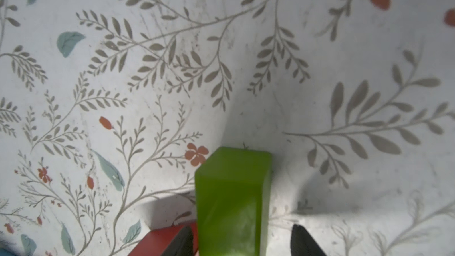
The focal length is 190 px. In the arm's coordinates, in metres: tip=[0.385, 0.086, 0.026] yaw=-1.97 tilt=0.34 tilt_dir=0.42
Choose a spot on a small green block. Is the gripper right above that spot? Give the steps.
Small green block: pixel (231, 220)
Where the gripper would land: (246, 237)
Offset right in the picture ≈ -0.003 m
Offset up in the picture ≈ 0.018 m
Picture right, in the arm's axes = (cos(yaw), sin(yaw)) = (cos(-1.97), sin(-1.97)) = (-0.389, -0.921)
Picture up, in the arm's axes = (-sin(yaw), cos(yaw)) = (0.921, -0.389)
Move = offset right × picture right + offset up × picture up = -0.003 × (-0.389, -0.921) + 0.018 × (0.921, -0.389) = (0.018, -0.004) m
Target = tip + move = (0.385, 0.086) + (0.018, -0.004) = (0.403, 0.082) m
Length of the move = √(0.018² + (-0.004)²) = 0.018 m
Lined up (within 0.02 m)? 0.018 < 0.02, so yes
